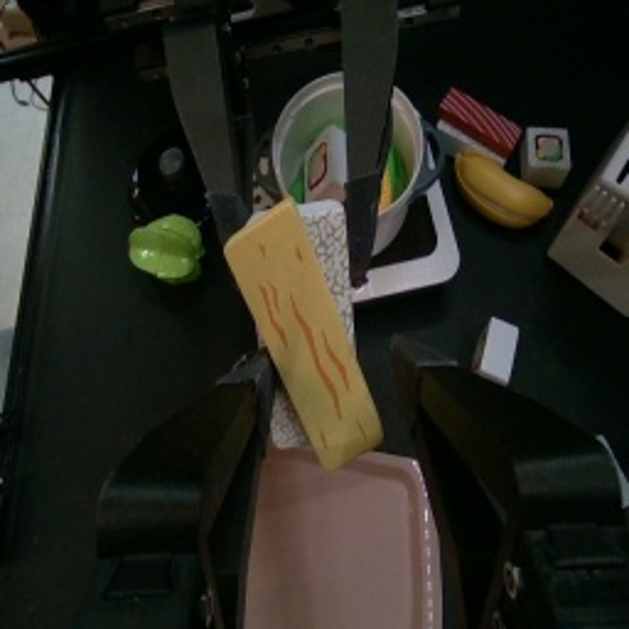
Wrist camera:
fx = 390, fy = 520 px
viewer distance to the spot at [529, 531] - 70 mm
camera distance the spot at [261, 79] minus the spot at [47, 436] - 125 mm
depth to the yellow egg at [300, 308] - 129 mm
